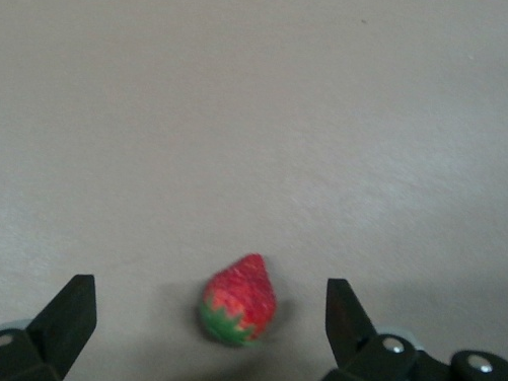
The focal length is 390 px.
For the gripper to line up with the red strawberry at (238, 300), what vertical move in the end effector's frame is needed, in mm?
Up: 5 millimetres.

You're trying to reach the red strawberry at (238, 300). Move left or right?
Right.

